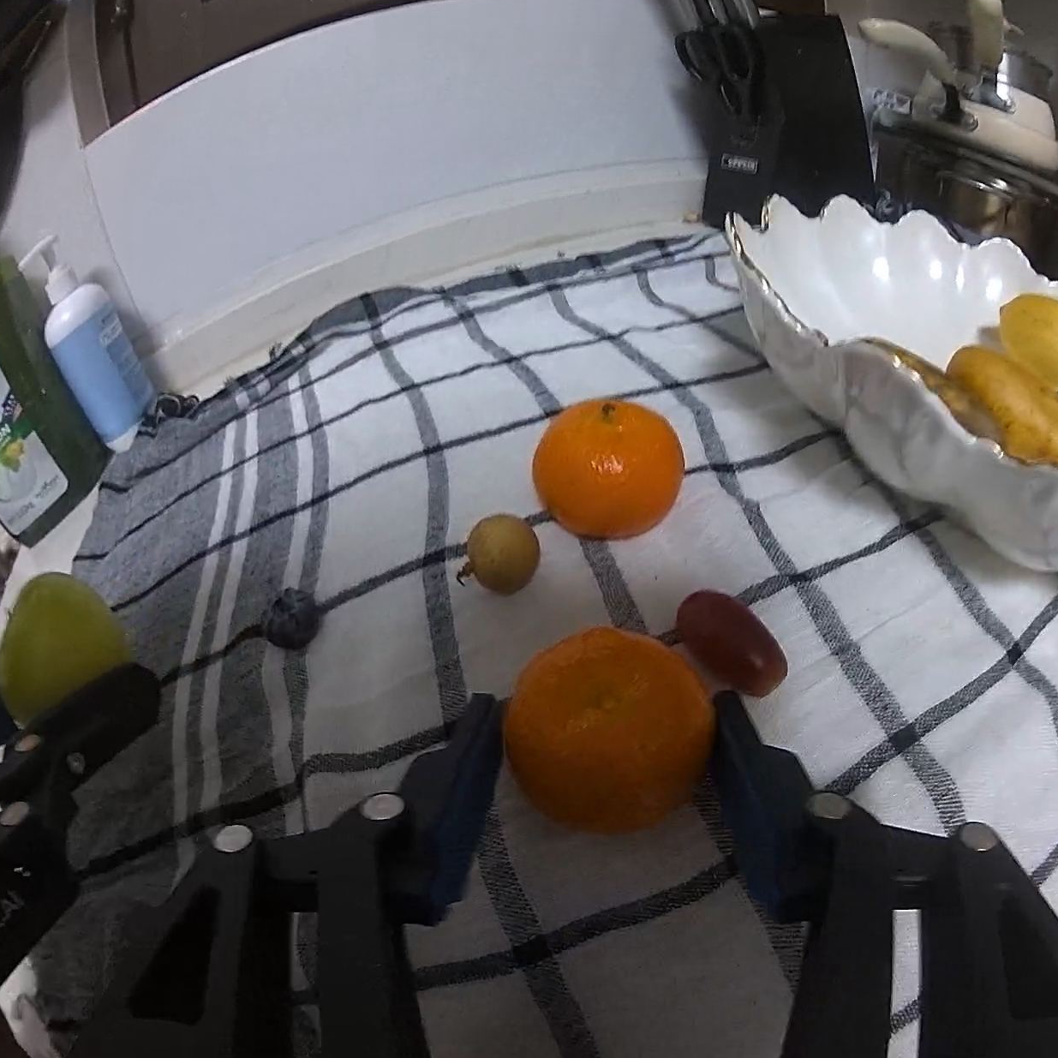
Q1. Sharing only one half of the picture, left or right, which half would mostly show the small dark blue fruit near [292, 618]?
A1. left

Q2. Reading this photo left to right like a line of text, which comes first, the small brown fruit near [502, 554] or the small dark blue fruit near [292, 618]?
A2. the small dark blue fruit

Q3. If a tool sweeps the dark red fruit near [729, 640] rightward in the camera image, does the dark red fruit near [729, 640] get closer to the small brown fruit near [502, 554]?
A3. no

